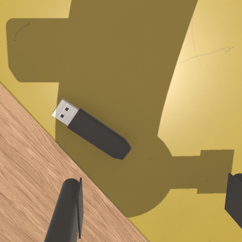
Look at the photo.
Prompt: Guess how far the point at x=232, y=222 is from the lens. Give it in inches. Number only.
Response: 6.8

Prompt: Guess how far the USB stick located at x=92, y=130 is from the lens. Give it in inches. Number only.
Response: 5.5

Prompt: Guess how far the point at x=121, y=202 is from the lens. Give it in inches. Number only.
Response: 6.4

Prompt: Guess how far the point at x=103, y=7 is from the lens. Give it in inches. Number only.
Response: 5.2

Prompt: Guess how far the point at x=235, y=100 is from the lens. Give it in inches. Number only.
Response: 5.9

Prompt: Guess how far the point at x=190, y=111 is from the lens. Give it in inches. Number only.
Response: 5.9

